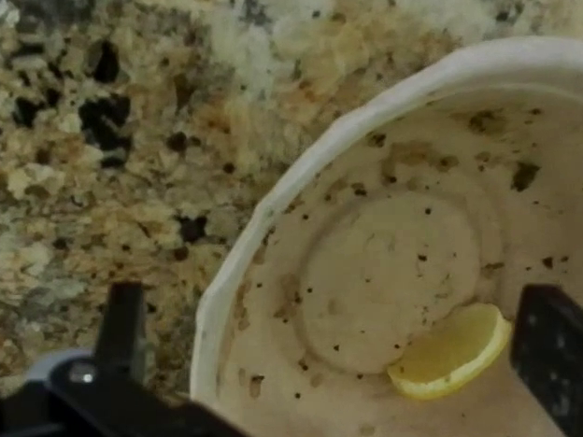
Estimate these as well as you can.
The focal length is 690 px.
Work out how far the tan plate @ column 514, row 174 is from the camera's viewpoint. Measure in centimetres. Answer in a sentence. The tan plate @ column 514, row 174 appears at a camera distance of 27.1 cm.
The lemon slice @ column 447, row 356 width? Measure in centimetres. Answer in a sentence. In reality, the lemon slice @ column 447, row 356 is 2.6 cm wide.
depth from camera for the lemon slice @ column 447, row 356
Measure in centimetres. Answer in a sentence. The camera sees the lemon slice @ column 447, row 356 at a depth of 28.7 cm.
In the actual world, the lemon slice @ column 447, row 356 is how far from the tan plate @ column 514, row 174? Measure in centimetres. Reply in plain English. Straight-line distance, the lemon slice @ column 447, row 356 to the tan plate @ column 514, row 174: 7.9 cm.
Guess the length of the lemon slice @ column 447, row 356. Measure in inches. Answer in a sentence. The longest visible dimension of the lemon slice @ column 447, row 356 is 2.1 in.
